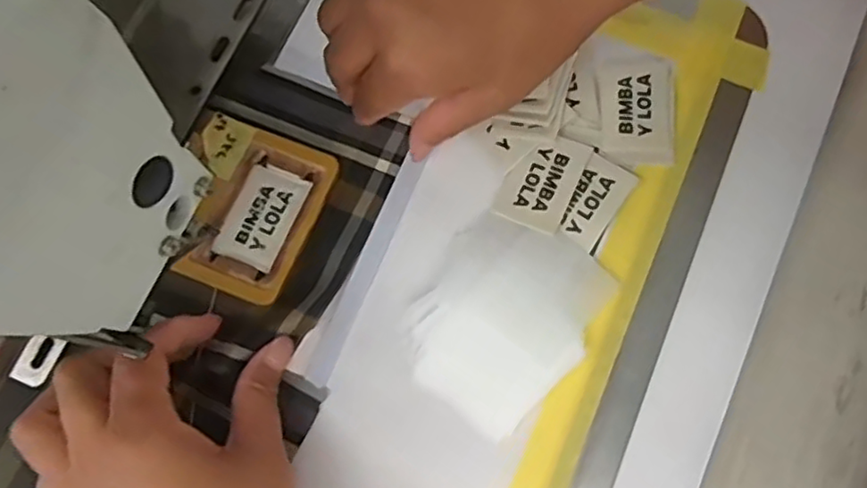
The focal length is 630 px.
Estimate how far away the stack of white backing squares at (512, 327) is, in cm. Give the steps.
Opposite edges: (566, 237), (437, 399)
Real size: about 9.7 cm
Size in the image = sqrt((566 - 437)^2 + (399 - 237)^2) = 207 px
Distance = focal length * real size / size in the image = 630 * 9.7 / 207 = 29.5 cm
